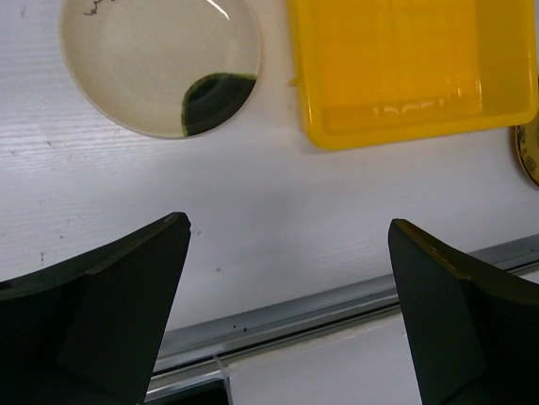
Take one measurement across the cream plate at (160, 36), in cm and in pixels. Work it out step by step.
True size ≈ 15.5 cm
Edges: (62, 44), (259, 44)
Apparent size = 259 - 62 = 197 px
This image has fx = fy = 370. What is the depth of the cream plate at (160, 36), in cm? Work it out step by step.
Depth = focal length · true size / apparent size = 370 · 15.5 / 197 = 29.1 cm
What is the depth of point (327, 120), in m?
0.36
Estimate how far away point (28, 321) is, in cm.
6.4
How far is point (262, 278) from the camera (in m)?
0.35
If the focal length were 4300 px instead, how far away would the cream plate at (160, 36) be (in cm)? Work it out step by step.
Depth = focal length · true size / apparent size = 4300 · 15.5 / 197 = 338.3 cm
